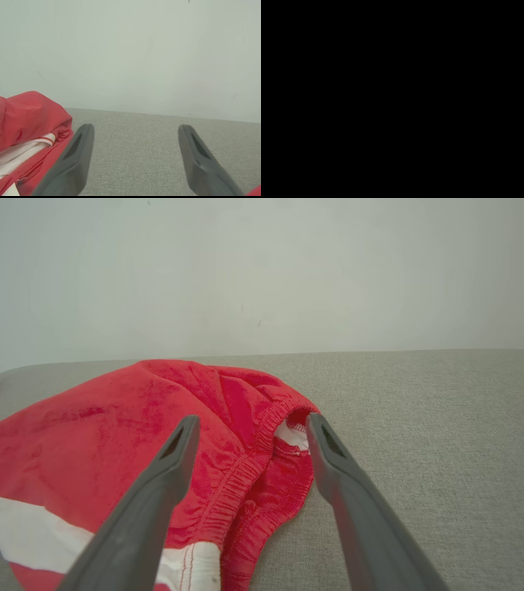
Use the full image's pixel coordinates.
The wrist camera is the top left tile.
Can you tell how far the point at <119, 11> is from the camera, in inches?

It's roughly 22.6 inches from the lens.

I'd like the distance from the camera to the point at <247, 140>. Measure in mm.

Estimated at 380 millimetres.

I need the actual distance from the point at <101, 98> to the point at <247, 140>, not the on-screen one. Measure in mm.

Somewhere around 415 millimetres.

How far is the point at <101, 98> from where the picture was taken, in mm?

654 millimetres or so.

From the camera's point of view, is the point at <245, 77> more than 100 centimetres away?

no

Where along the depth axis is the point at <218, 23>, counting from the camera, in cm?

It's about 57.3 centimetres away.

